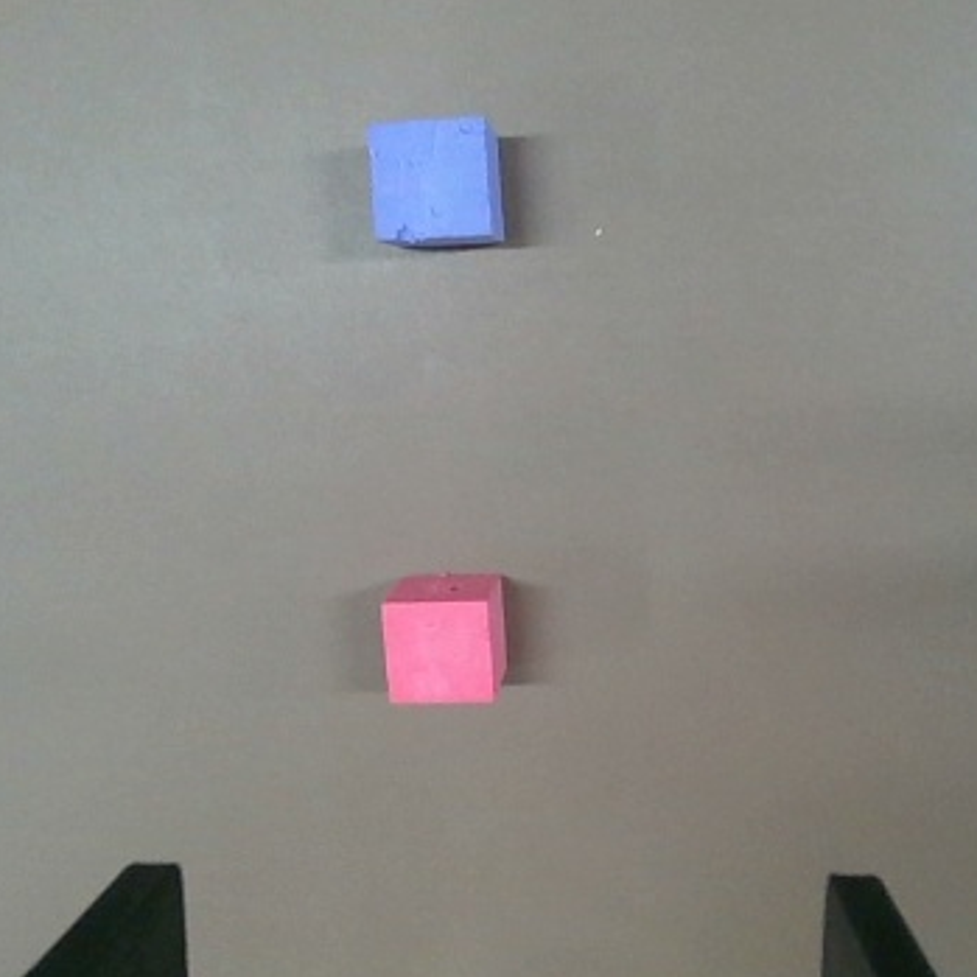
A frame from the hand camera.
(1) Check whether the width of the pinkish-red cube seen at <443, 617> is under 100 millimeters. Write 1 for yes and 0 for no.
Solution: 1
(2) Check whether the width of the purple-blue cube seen at <438, 183> is under 30 millimeters. Write 1 for yes and 0 for no.
Solution: 0
